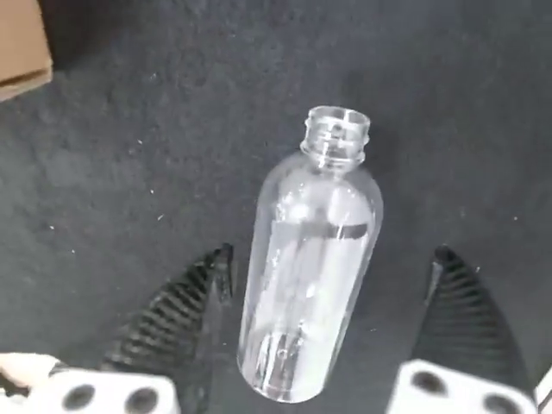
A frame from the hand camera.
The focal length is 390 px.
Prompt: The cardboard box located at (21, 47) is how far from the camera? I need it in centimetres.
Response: 11.6 centimetres, roughly.

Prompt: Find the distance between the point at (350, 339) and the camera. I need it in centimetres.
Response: I'd estimate 18.7 centimetres.

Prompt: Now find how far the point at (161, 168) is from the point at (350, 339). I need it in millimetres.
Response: Approximately 118 millimetres.

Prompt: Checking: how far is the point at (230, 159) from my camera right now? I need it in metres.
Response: Depth: 0.148 metres.

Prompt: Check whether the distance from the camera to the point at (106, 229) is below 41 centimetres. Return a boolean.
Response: True

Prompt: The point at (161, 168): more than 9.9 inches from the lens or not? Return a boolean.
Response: False

